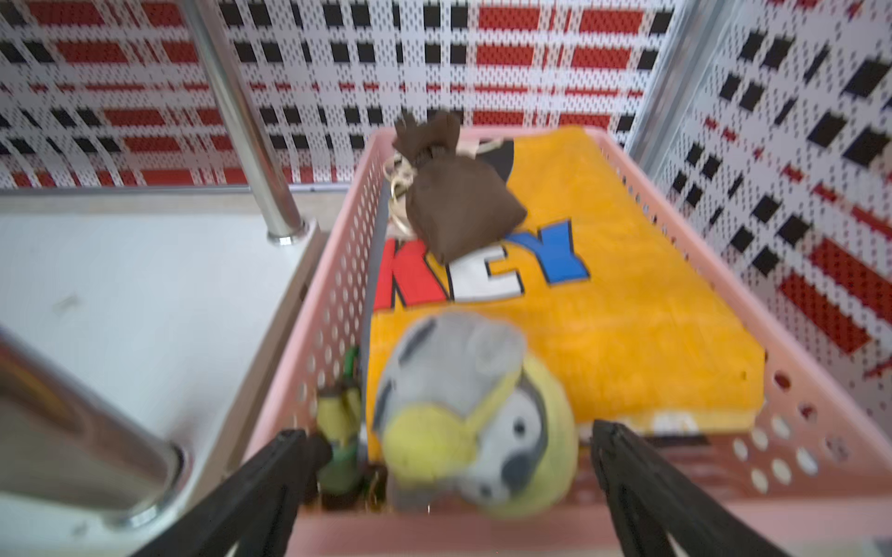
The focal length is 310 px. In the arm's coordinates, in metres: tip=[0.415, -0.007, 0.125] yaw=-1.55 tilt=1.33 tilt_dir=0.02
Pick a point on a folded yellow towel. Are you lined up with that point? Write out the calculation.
Folded yellow towel: pixel (603, 299)
Where the gripper would land if it went straight down: (449, 457)
Offset right in the picture ≈ 0.090 m
Offset up in the picture ≈ 0.091 m
Picture right, in the arm's axes = (cos(yaw), sin(yaw)) = (cos(-1.55), sin(-1.55)) = (0.021, -1.000)
Picture up, in the arm's axes = (-sin(yaw), cos(yaw)) = (1.000, 0.021)
Move = offset right × picture right + offset up × picture up = 0.090 × (0.021, -1.000) + 0.091 × (1.000, 0.021) = (0.093, -0.088) m
New position = tip + move = (0.415, -0.007) + (0.093, -0.088) = (0.508, -0.095) m
Length of the move = √(0.093² + (-0.088)²) = 0.128 m
Lined up (within 0.02 m)? 0.128 ≥ 0.02, so no
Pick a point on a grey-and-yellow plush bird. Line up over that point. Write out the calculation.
Grey-and-yellow plush bird: pixel (483, 415)
Where the gripper would land if it went straight down: (449, 457)
Offset right in the picture ≈ 0.010 m
Offset up in the picture ≈ 0.010 m
Picture right, in the arm's axes = (cos(yaw), sin(yaw)) = (cos(-1.55), sin(-1.55)) = (0.021, -1.000)
Picture up, in the arm's axes = (-sin(yaw), cos(yaw)) = (1.000, 0.021)
Move = offset right × picture right + offset up × picture up = 0.010 × (0.021, -1.000) + 0.010 × (1.000, 0.021) = (0.010, -0.010) m
New position = tip + move = (0.415, -0.007) + (0.010, -0.010) = (0.425, -0.017) m
Length of the move = √(0.010² + (-0.010)²) = 0.014 m
Lined up before the move (within 0.02 m)? 0.014 < 0.02, so yes
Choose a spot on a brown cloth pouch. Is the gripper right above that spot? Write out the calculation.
Brown cloth pouch: pixel (459, 202)
Where the gripper would land if it went straight down: (449, 457)
Offset right in the picture ≈ 0.006 m
Offset up in the picture ≈ 0.151 m
Picture right, in the arm's axes = (cos(yaw), sin(yaw)) = (cos(-1.55), sin(-1.55)) = (0.021, -1.000)
Picture up, in the arm's axes = (-sin(yaw), cos(yaw)) = (1.000, 0.021)
Move = offset right × picture right + offset up × picture up = 0.006 × (0.021, -1.000) + 0.151 × (1.000, 0.021) = (0.151, -0.003) m
New position = tip + move = (0.415, -0.007) + (0.151, -0.003) = (0.566, -0.010) m
Length of the move = √(0.151² + (-0.003)²) = 0.151 m
Lined up (within 0.02 m)? 0.151 ≥ 0.02, so no
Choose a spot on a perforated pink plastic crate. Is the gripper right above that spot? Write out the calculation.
Perforated pink plastic crate: pixel (337, 269)
Where the gripper would land if it went straight down: (449, 457)
Offset right in the picture ≈ -0.075 m
Offset up in the picture ≈ 0.120 m
Picture right, in the arm's axes = (cos(yaw), sin(yaw)) = (cos(-1.55), sin(-1.55)) = (0.021, -1.000)
Picture up, in the arm's axes = (-sin(yaw), cos(yaw)) = (1.000, 0.021)
Move = offset right × picture right + offset up × picture up = -0.075 × (0.021, -1.000) + 0.120 × (1.000, 0.021) = (0.118, 0.078) m
New position = tip + move = (0.415, -0.007) + (0.118, 0.078) = (0.533, 0.071) m
Length of the move = √(0.118² + 0.078²) = 0.141 m
Lined up (within 0.02 m)? 0.141 ≥ 0.02, so no
